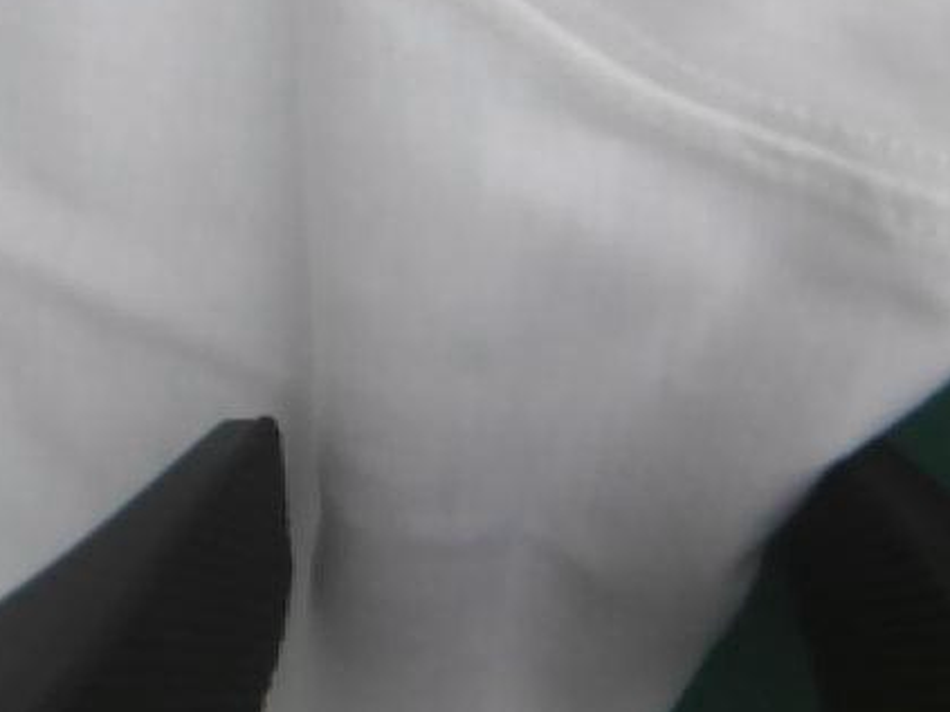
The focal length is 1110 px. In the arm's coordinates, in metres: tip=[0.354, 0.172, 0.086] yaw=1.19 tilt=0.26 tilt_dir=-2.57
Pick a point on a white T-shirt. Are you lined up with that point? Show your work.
White T-shirt: pixel (564, 113)
Where the gripper would land: (533, 497)
Gap right in the image ≈ 0.002 m
Gap up in the image ≈ 0.043 m
Image right, in the arm's axes = (cos(yaw), sin(yaw)) = (cos(1.19), sin(1.19)) = (0.372, 0.928)
Image up, in the arm's axes = (-sin(yaw), cos(yaw)) = (-0.928, 0.372)
Move = gap right · image right + gap up · image up = 0.002 · (0.372, 0.928) + 0.043 · (-0.928, 0.372) = (-0.039, 0.018) m
Goal = tip + move = (0.354, 0.172) + (-0.039, 0.018) = (0.315, 0.190) m
Length of the move = √((-0.039)² + 0.018²) = 0.043 m
Lined up (within 0.02 m)? 0.043 ≥ 0.02, so no
